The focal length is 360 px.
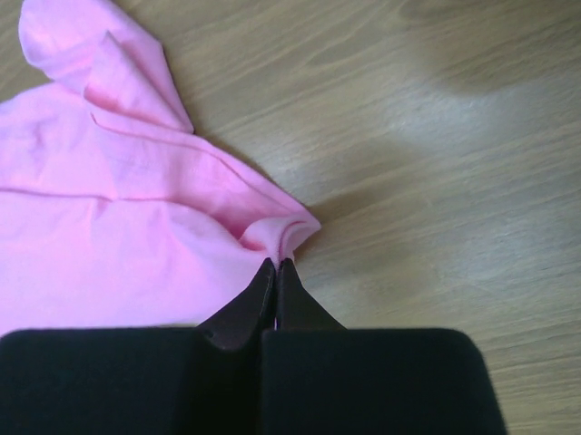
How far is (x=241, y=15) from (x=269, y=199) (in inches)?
4.60

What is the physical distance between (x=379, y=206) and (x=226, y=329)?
0.16 meters

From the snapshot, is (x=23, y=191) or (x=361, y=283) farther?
(x=23, y=191)

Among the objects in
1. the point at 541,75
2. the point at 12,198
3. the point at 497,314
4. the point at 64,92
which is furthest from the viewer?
the point at 12,198

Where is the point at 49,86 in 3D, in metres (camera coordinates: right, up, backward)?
(-0.172, 0.094, -0.248)

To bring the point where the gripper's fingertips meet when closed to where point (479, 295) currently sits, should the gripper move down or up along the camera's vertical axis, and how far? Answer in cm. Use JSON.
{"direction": "down", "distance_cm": 2.7}

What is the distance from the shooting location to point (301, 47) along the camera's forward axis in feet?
0.71

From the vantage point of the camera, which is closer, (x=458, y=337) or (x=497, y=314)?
(x=458, y=337)

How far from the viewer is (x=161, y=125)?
0.753 ft

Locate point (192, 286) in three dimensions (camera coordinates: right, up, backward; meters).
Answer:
(-0.070, -0.047, -0.248)

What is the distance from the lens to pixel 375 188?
21.9 centimetres

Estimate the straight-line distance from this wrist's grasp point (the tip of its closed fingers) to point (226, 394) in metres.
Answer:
0.10

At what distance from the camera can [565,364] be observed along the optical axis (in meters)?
0.21

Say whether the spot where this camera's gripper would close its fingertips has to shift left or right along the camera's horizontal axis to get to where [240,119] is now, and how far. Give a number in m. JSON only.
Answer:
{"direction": "left", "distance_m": 0.029}

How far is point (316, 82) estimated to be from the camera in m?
0.22

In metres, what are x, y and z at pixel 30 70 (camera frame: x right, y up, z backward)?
(-0.202, 0.115, -0.270)

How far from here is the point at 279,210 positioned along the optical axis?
0.763 ft

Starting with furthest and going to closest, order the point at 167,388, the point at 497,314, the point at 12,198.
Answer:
the point at 12,198 > the point at 497,314 > the point at 167,388

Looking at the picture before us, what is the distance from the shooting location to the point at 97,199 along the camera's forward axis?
0.860 feet

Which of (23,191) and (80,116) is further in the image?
(23,191)

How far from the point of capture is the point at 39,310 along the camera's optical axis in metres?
0.30

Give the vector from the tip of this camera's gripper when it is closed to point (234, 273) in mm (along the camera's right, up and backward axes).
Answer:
(-32, -16, -85)

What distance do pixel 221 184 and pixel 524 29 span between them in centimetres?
19.3

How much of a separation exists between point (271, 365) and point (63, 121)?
293mm

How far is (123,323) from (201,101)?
181 mm

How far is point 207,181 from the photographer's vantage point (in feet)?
0.78

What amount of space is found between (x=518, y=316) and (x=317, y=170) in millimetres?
150
